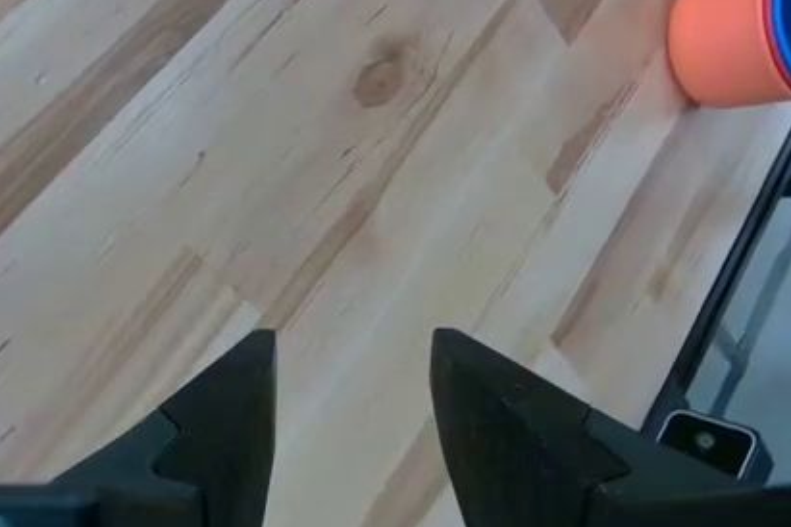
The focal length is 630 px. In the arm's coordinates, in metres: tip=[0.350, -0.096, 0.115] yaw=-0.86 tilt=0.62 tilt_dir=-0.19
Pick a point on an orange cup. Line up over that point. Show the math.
Orange cup: at (726, 72)
Spot straight below the gripper: (159, 313)
Offset right in the picture ≈ 0.300 m
Offset up in the picture ≈ 0.120 m
Picture right, in the arm's axes = (cos(yaw), sin(yaw)) = (cos(-0.86), sin(-0.86)) = (0.652, -0.758)
Picture up, in the arm's axes = (-sin(yaw), cos(yaw)) = (0.758, 0.652)
Move = offset right · picture right + offset up · picture up = 0.300 · (0.652, -0.758) + 0.120 · (0.758, 0.652) = (0.287, -0.149) m
Target = tip + move = (0.350, -0.096) + (0.287, -0.149) = (0.637, -0.245) m
Distance to move = √(0.287² + (-0.149)²) = 0.323 m
Lined up to begin with (within 0.02 m)? 0.323 ≥ 0.02, so no
